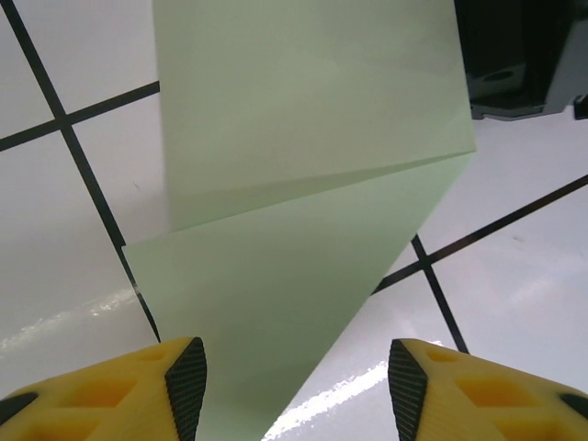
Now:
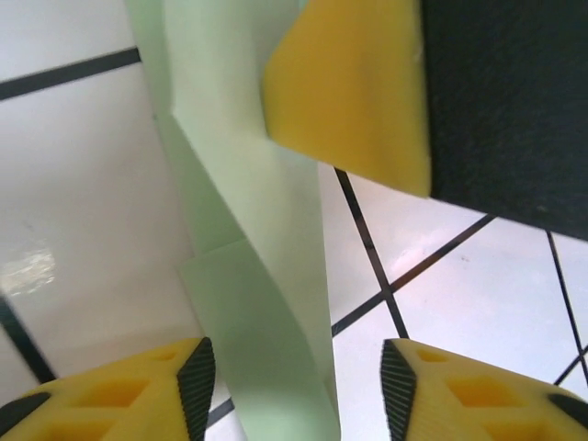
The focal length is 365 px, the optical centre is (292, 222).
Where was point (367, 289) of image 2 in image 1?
[403, 257]
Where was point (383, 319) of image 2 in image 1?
[421, 287]
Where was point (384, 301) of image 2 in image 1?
[421, 271]
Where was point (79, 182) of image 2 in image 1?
[166, 157]
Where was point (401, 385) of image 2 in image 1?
on the gripper
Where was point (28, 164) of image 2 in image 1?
[135, 145]
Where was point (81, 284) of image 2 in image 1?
[164, 229]
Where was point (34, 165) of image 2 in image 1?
[139, 146]
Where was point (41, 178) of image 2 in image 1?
[143, 154]
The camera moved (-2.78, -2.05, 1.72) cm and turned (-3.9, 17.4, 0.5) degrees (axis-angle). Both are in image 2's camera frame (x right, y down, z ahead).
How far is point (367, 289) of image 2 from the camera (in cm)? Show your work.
In image 1: (403, 257)
Lens distortion: small
Without the rotation = (403, 257) rotated by (3.9, -17.4, -0.5) degrees = (289, 230)
Shift in x = 289 − 367 = -78 px
Pixels from centre = 289 − 292 = -3 px
Depth = (focal length × move right − pixels from centre × move ahead) / shift = (365 × (-2.78) − (-3) × 1.72) / (-78) = (-1014.7 − (-5.16)) / (-78) = -1009.54 / (-78) = 12.9 cm
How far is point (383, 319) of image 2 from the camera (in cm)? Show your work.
In image 1: (421, 287)
Lens distortion: small
Without the rotation = (421, 287) rotated by (3.9, -17.4, -0.5) degrees = (305, 258)
Shift in x = 305 − 383 = -78 px
Pixels from centre = 305 − 292 = 13 px
Depth = (focal length × move right − pixels from centre × move ahead) / shift = (365 × (-2.78) − 13 × 1.72) / (-78) = (-1014.7 − 22.36) / (-78) = -1037.06 / (-78) = 13.3 cm
